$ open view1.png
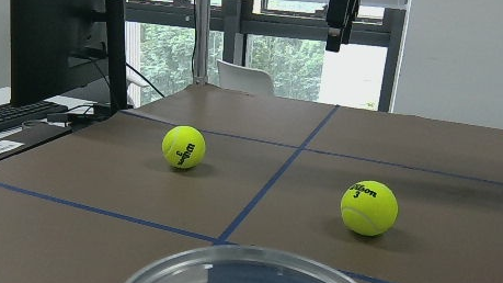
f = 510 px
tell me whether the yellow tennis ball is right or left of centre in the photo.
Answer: Right
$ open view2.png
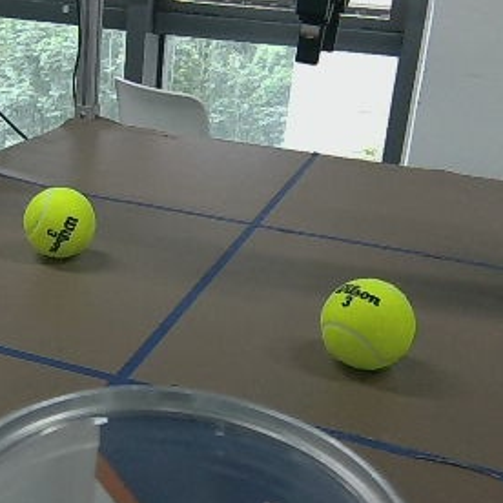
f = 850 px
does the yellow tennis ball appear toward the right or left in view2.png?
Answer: Right
